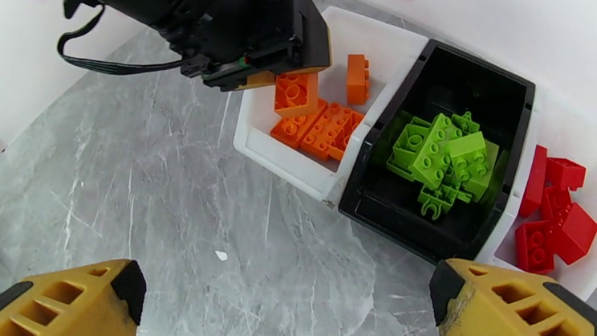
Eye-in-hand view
Suppose a toy car drives from the red lego @ column 533, row 195 straight to the photo's right side. Does it have to cross the middle of the photo?
(A) yes
(B) no
Answer:
(B) no
If I put my fingers on the right side of the orange brick @ column 357, row 63, from the camera's view, are they between the orange brick @ column 357, row 63 and the red lego @ column 533, row 195?
(A) no
(B) yes
Answer:
(B) yes
Taking the gripper as zero, is the green lego @ column 428, row 168's sideways error toward the camera's right or left?
(A) left
(B) right
Answer:
(B) right
